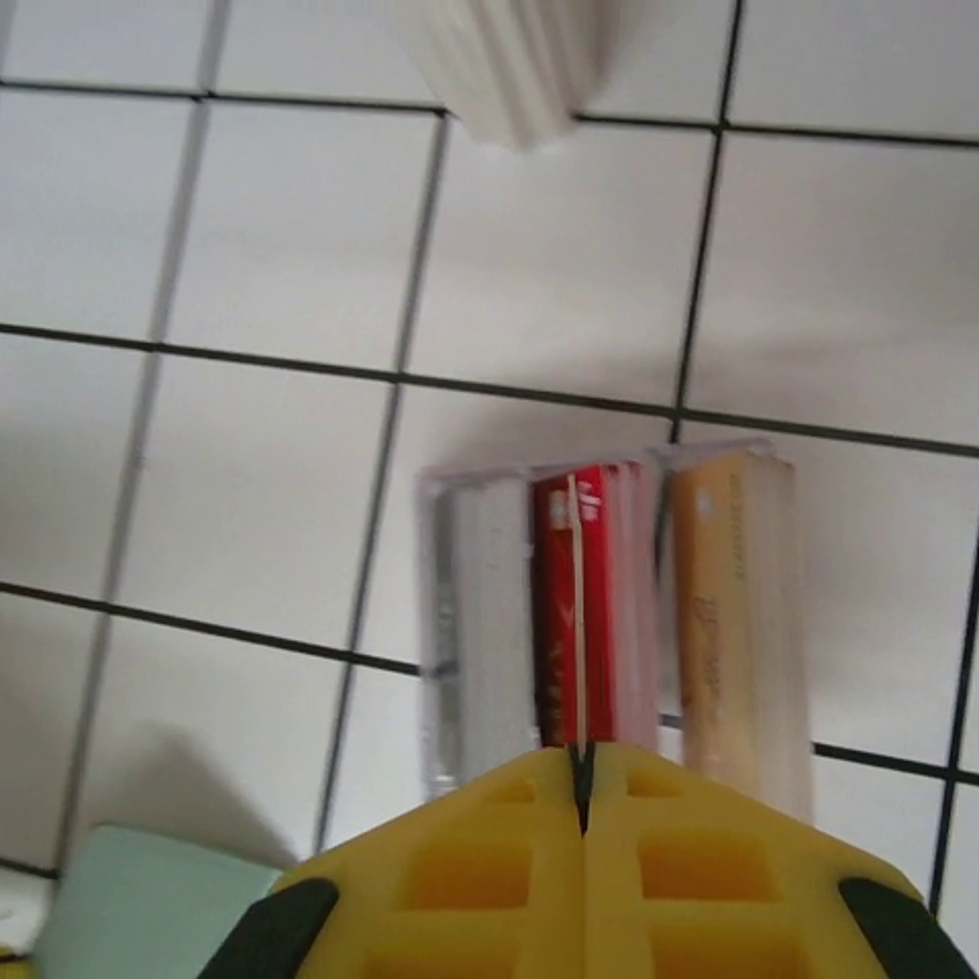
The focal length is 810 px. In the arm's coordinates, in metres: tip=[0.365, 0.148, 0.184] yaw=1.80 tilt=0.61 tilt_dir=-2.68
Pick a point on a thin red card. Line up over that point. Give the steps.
Thin red card: pixel (578, 612)
Going straight down, the gripper lands at: (656, 686)
Error right in the picture: about -0.019 m
Error up in the picture: about 0.020 m
Picture right, in the arm's axes = (cos(yaw), sin(yaw)) = (cos(1.80), sin(1.80)) = (-0.227, 0.974)
Picture up, in the arm's axes = (-sin(yaw), cos(yaw)) = (-0.974, -0.227)
Move = error right * picture right + error up * picture up = -0.019 * (-0.227, 0.974) + 0.020 * (-0.974, -0.227) = (-0.015, -0.023) m
Goal = tip + move = (0.365, 0.148) + (-0.015, -0.023) = (0.350, 0.125) m
Length of the move = sqrt((-0.015)^2 + (-0.023)^2) = 0.027 m
Already lined up (within 0.02 m)? 0.027 >= 0.02, so no
